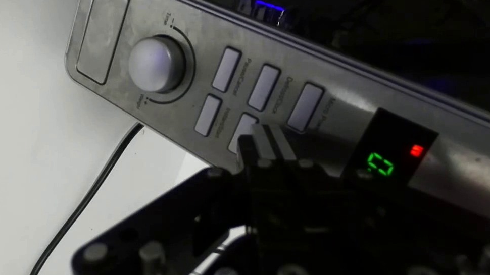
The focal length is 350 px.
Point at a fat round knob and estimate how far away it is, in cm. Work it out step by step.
Location: (154, 64)
Endpoints: (128, 64), (186, 64)
Apparent size = 186 - 128 = 58 px
Real size ≈ 3.2 cm
Distance from the camera = focal length · real size / apparent size = 350 · 3.2 / 58 = 19.3 cm
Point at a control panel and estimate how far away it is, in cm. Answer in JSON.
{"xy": [283, 57], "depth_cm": 16.3}
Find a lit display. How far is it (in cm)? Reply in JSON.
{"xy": [392, 147], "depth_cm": 14.7}
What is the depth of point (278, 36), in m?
0.163
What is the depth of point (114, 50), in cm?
21.0
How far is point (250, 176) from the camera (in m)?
0.113
